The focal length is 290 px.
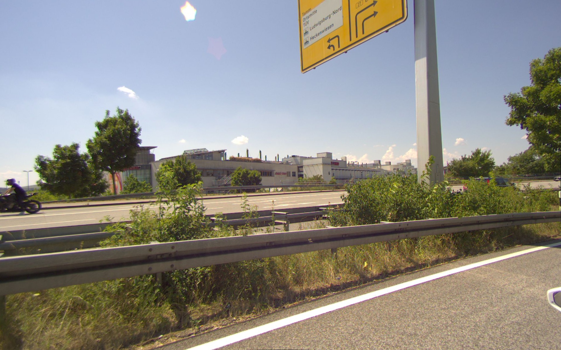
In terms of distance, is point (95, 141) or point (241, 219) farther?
point (95, 141)

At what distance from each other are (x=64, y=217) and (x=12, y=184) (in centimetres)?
497

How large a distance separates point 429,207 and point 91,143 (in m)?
26.7

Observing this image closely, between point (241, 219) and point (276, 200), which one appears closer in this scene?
point (241, 219)

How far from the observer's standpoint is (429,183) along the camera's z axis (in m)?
7.07

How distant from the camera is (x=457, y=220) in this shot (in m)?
6.30

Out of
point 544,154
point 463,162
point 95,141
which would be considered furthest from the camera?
point 463,162

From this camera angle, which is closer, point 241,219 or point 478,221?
point 241,219

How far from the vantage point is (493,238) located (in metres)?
6.82

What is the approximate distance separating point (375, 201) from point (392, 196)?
1.65 feet

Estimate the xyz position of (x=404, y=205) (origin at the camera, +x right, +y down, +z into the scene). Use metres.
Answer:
(2.69, 0.60, 6.33)

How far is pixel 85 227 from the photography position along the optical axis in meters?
8.44

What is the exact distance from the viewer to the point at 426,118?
7335mm

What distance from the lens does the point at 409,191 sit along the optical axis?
6446 millimetres

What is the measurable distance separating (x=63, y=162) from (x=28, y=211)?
18324 millimetres

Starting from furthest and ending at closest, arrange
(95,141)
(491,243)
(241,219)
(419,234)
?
(95,141), (491,243), (419,234), (241,219)

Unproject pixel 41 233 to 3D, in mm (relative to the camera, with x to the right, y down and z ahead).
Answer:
(-6338, 1433, 7575)

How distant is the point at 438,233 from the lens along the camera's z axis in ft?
20.2

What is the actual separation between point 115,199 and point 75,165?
15.1 meters

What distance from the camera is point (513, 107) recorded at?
15.0 meters

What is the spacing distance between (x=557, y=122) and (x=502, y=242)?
33.0 feet

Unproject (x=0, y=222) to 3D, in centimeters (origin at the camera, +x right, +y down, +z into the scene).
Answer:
(-936, 147, 956)

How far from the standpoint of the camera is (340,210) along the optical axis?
20.0ft
